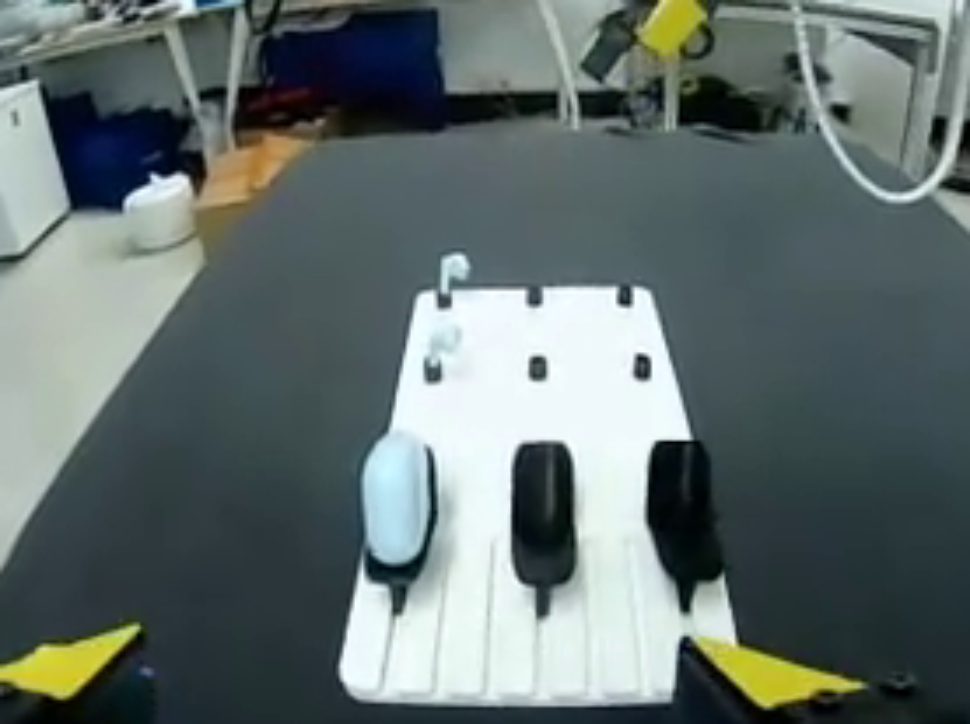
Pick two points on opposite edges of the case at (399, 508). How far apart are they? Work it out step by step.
Actual size: about 6.3 cm
Edge pixels: (399, 431), (399, 589)
Size in pixels = 589 - 431 = 158 px
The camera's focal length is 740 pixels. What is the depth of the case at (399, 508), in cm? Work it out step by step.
Distance from the camera = focal length * actual size / size in pixels = 740 * 6.3 / 158 = 29.5 cm
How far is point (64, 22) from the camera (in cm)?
269.6
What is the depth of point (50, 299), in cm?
224.9
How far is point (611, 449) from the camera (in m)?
0.364
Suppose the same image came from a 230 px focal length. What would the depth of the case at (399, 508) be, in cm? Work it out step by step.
Distance from the camera = focal length * actual size / size in pixels = 230 * 6.3 / 158 = 9.2 cm
